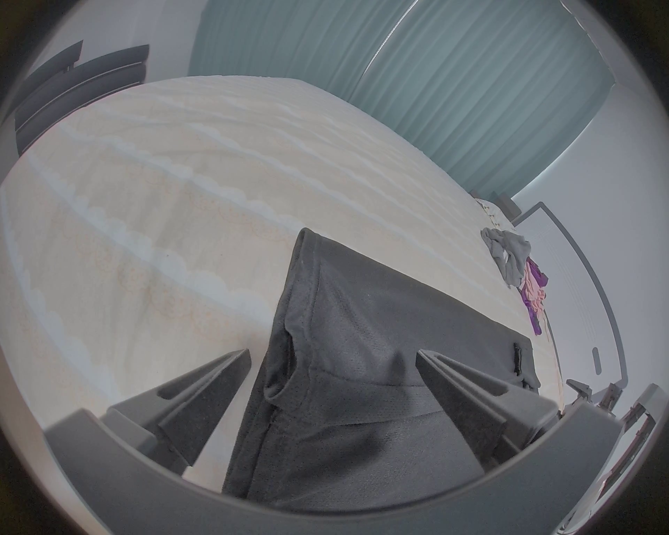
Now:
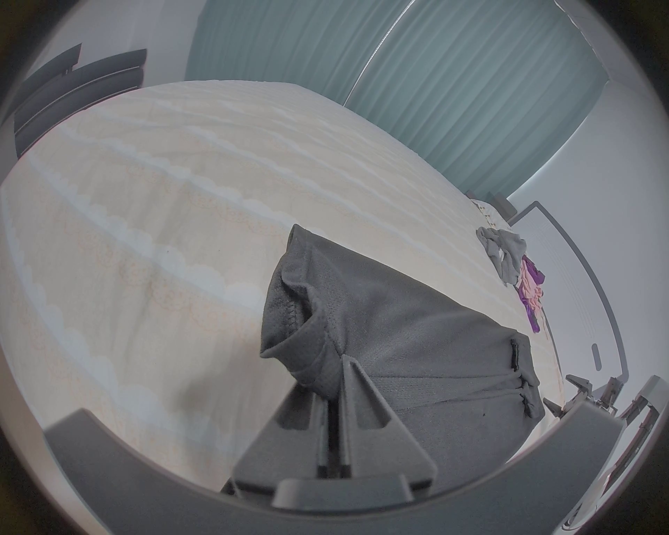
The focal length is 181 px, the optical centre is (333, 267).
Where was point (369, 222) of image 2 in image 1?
[375, 224]
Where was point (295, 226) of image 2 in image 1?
[303, 230]
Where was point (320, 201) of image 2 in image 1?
[325, 202]
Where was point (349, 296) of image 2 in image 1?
[355, 303]
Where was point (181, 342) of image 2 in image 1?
[183, 351]
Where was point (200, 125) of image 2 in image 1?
[203, 123]
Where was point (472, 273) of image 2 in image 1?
[477, 276]
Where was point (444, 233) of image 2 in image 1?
[450, 235]
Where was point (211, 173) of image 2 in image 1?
[213, 173]
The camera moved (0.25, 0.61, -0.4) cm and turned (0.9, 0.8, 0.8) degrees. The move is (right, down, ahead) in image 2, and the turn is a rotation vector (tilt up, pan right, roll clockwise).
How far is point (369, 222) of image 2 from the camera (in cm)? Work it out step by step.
Match in image 1: (375, 224)
Lens distortion: small
Without the rotation = (375, 224) rotated by (-0.9, -0.8, -0.8) degrees = (372, 227)
Disparity in y = 227 - 222 = 5 px, too small to triangulate
Estimated depth ≈ 21.5 cm
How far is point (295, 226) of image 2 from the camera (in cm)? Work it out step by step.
Match in image 1: (303, 230)
Lens distortion: small
Without the rotation = (303, 230) rotated by (-0.9, -0.8, -0.8) degrees = (300, 233)
Disparity in y = 233 - 226 = 7 px, too small to triangulate
Estimated depth ≈ 15.5 cm
